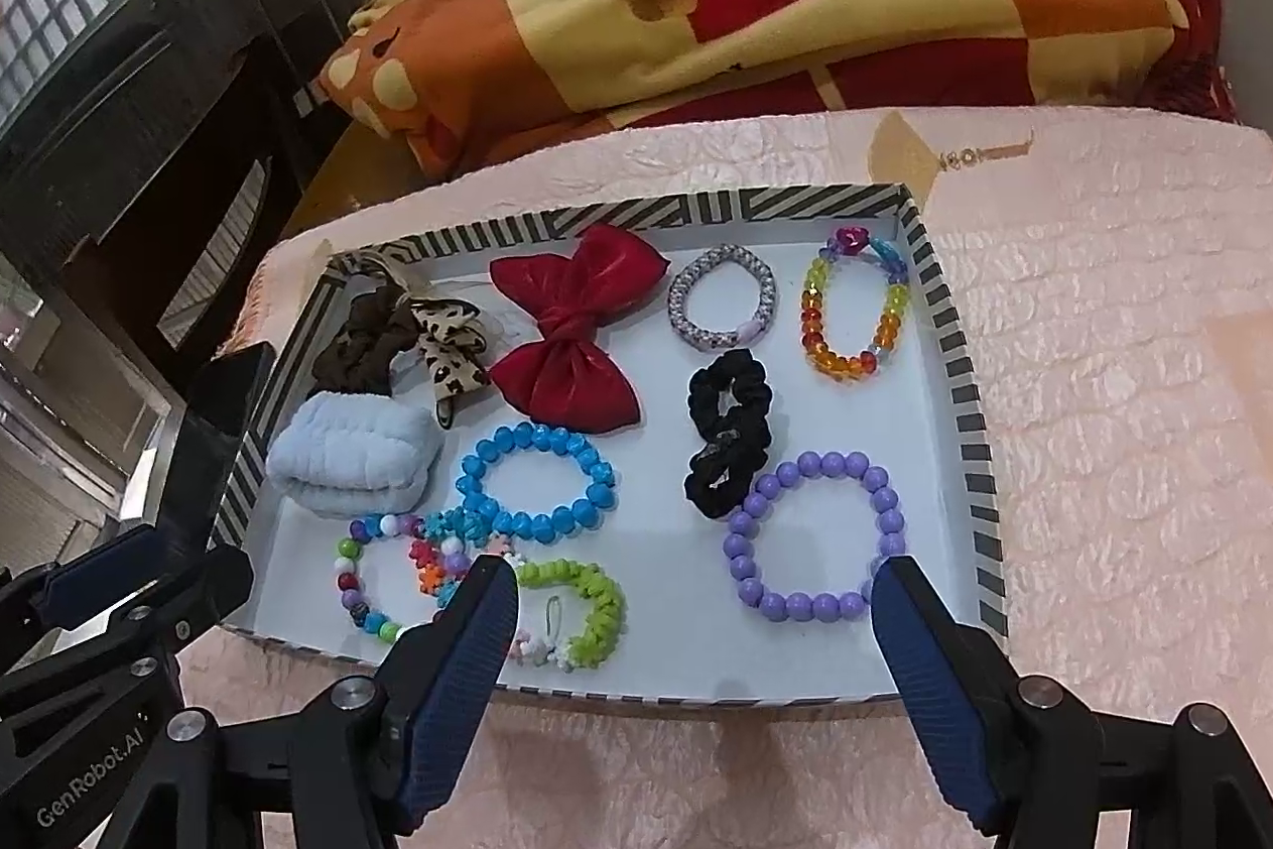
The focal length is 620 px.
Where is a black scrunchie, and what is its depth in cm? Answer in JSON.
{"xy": [721, 476], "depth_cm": 22.6}
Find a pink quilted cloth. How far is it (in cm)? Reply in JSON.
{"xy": [1191, 499], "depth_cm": 19.7}
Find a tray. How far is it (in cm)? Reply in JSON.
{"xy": [692, 649], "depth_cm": 20.6}
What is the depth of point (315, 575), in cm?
24.5
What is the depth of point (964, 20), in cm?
28.3
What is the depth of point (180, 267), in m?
0.390
